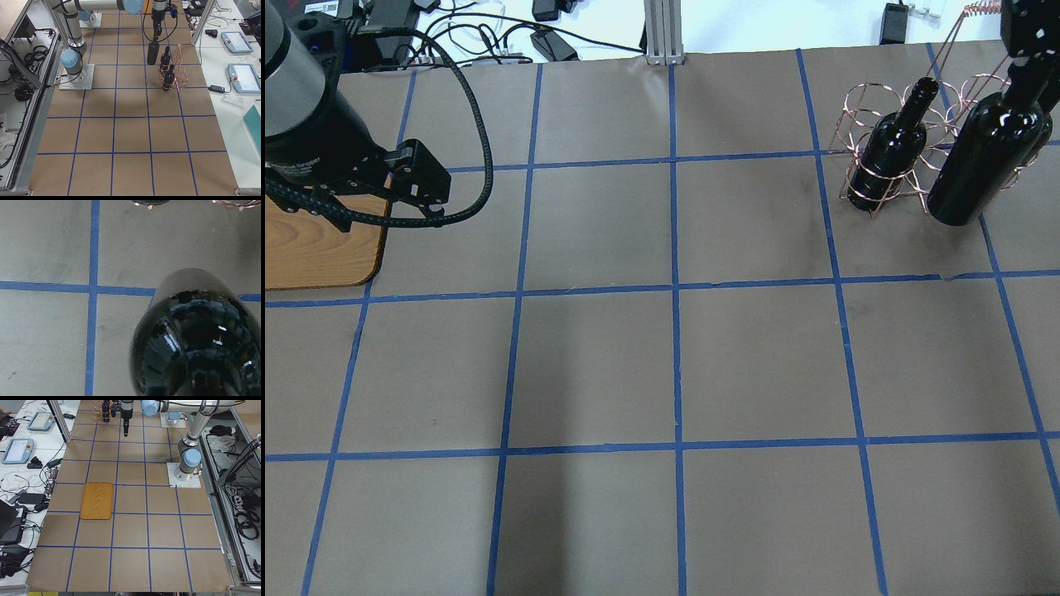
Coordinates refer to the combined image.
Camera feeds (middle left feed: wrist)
Distance of the held bottle @ column 200, row 330 from the lens (mm)?
Answer:
Approx. 198 millimetres.
If you stretched a string from point column 241, row 394 straight to point column 163, row 244, how long would it be (mm)?
Answer:
Approx. 364 millimetres.
Which of point column 241, row 394 and point column 118, row 200 is at the front, depth-wise?
Answer:
Point column 241, row 394.
